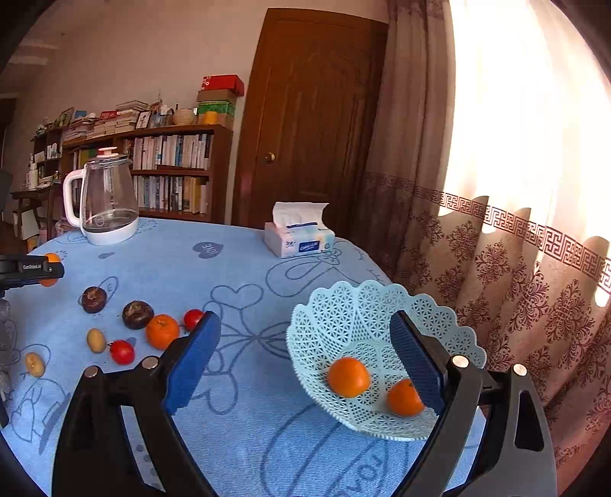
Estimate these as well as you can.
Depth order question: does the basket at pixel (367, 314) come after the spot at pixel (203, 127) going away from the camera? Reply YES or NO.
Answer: NO.
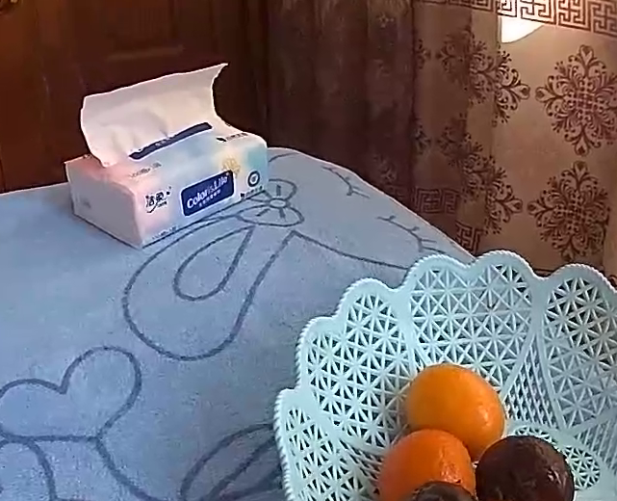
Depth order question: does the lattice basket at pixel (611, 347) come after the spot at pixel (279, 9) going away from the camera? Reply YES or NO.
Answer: NO.
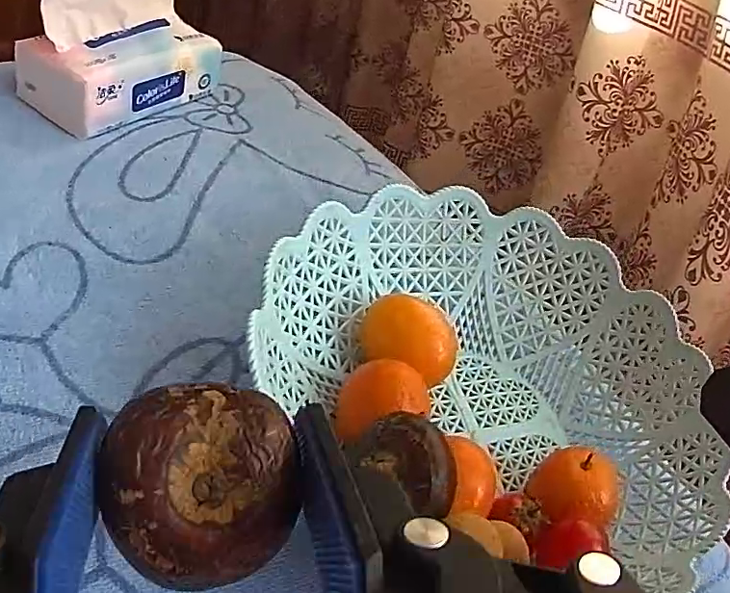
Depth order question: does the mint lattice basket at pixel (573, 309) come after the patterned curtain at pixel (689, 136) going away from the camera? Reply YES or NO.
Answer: NO.
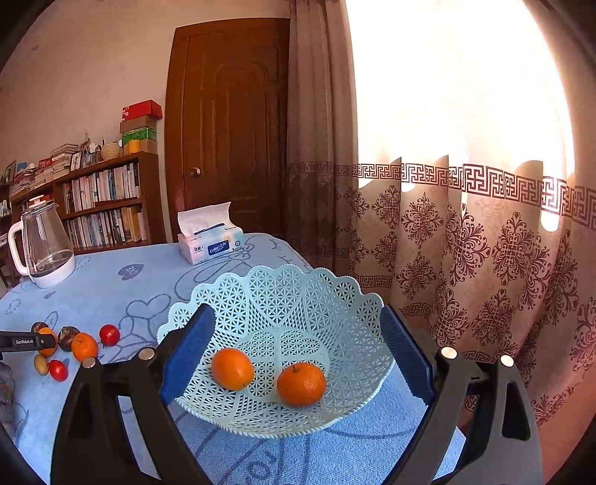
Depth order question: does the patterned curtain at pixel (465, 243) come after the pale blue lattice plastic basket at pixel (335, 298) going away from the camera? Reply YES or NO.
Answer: YES.
